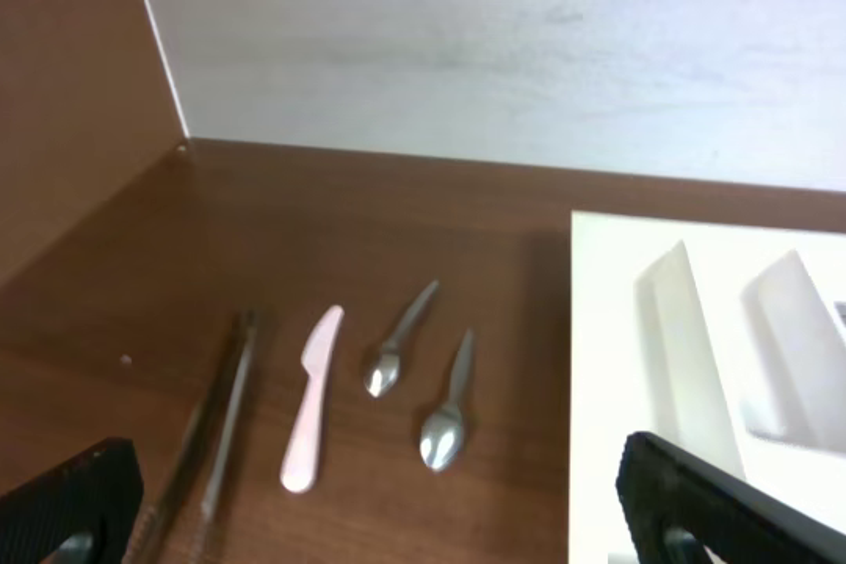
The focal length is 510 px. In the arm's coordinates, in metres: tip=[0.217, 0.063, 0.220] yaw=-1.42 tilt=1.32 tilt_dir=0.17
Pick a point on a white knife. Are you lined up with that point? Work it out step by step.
White knife: pixel (312, 398)
Spot straight below the gripper: below the picture
Offset right in the picture: about -0.067 m
Offset up in the picture: about 0.181 m
Picture right, in the arm's axes = (cos(yaw), sin(yaw)) = (cos(-1.42), sin(-1.42)) = (0.150, -0.989)
Picture up, in the arm's axes = (-sin(yaw), cos(yaw)) = (0.989, 0.150)
Move = offset right * picture right + offset up * picture up = -0.067 * (0.150, -0.989) + 0.181 * (0.989, 0.150) = (0.169, 0.093) m
New position = tip + move = (0.217, 0.063) + (0.169, 0.093) = (0.386, 0.156) m
Distance to move = sqrt(0.169^2 + 0.093^2) = 0.193 m
Lined up (within 0.02 m)? 0.193 >= 0.02, so no
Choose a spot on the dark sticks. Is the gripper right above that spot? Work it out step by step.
Dark sticks: pixel (198, 434)
Spot straight below the gripper: below the picture
Offset right in the picture: about -0.147 m
Offset up in the picture: about 0.154 m
Picture right, in the arm's axes = (cos(yaw), sin(yaw)) = (cos(-1.42), sin(-1.42)) = (0.150, -0.989)
Picture up, in the arm's axes = (-sin(yaw), cos(yaw)) = (0.989, 0.150)
Move = offset right * picture right + offset up * picture up = -0.147 * (0.150, -0.989) + 0.154 * (0.989, 0.150) = (0.130, 0.168) m
New position = tip + move = (0.217, 0.063) + (0.130, 0.168) = (0.347, 0.231) m
Distance to move = sqrt(0.130^2 + 0.168^2) = 0.212 m
Lined up (within 0.02 m)? 0.212 >= 0.02, so no
